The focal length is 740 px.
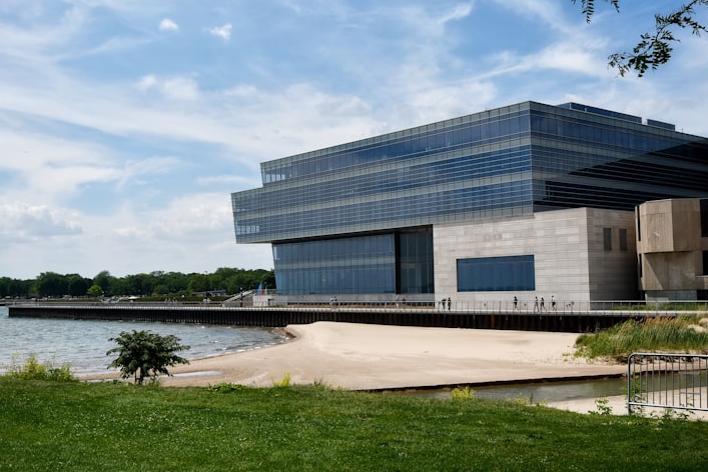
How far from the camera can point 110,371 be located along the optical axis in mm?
37995

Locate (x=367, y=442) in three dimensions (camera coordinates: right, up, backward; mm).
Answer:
(204, -3184, -11455)

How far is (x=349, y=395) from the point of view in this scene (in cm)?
1739

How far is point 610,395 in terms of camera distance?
22505 millimetres

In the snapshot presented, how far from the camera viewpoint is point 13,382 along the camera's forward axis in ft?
61.4

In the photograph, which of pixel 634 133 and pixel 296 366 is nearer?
pixel 296 366

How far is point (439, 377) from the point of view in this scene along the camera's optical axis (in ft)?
95.4

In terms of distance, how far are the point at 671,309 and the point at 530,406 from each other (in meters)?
36.1

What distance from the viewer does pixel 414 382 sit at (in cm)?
2746

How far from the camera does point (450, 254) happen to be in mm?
71743

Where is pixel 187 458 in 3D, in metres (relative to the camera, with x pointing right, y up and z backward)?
(-2.33, -3.13, -10.53)

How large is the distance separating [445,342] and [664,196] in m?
41.5

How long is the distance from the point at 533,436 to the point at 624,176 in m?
66.9

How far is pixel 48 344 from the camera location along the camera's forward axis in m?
64.9

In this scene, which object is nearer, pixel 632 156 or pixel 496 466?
pixel 496 466

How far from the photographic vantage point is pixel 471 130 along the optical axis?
71.8 m

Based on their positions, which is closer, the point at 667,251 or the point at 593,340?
the point at 593,340

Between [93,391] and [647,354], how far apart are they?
1248cm

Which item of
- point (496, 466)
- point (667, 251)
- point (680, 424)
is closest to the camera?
point (496, 466)

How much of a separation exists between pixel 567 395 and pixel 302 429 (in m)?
13.9

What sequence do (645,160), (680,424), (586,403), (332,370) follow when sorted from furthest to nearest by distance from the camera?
(645,160), (332,370), (586,403), (680,424)

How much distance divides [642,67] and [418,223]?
70.4 m

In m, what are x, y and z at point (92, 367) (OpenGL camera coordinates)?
(-14.49, -7.30, -41.62)
